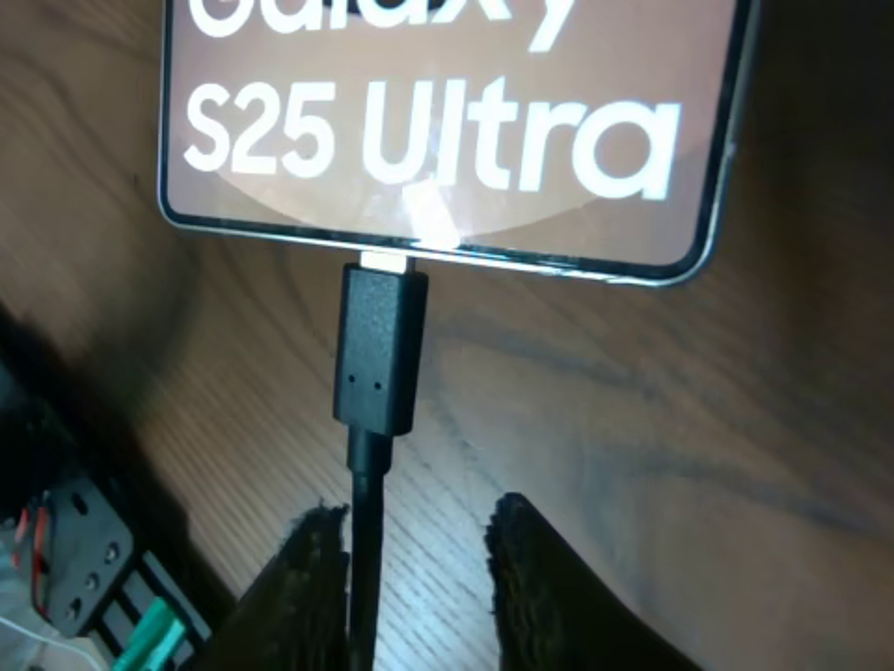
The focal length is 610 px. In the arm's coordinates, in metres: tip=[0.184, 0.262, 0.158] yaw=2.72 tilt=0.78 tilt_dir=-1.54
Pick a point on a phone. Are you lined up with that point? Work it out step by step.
Phone: pixel (440, 112)
Where the gripper would land if lowered vertically: (560, 515)
Gap right in the image ~ 0.016 m, ignoring height (the point only appears left of the landing spot because of the viewpoint)
Gap up in the image ~ 0.059 m
Image right, in the arm's axes = (cos(yaw), sin(yaw)) = (cos(2.72), sin(2.72)) = (-0.912, 0.409)
Image up, in the arm's axes = (-sin(yaw), cos(yaw)) = (-0.409, -0.912)
Move = gap right * image right + gap up * image up = 0.016 * (-0.912, 0.409) + 0.059 * (-0.409, -0.912) = (-0.039, -0.047) m
Target = tip + move = (0.184, 0.262) + (-0.039, -0.047) = (0.145, 0.215) m
Distance to move = sqrt((-0.039)**2 + (-0.047)**2) = 0.061 m
Lined up (within 0.02 m)? 0.061 >= 0.02, so no
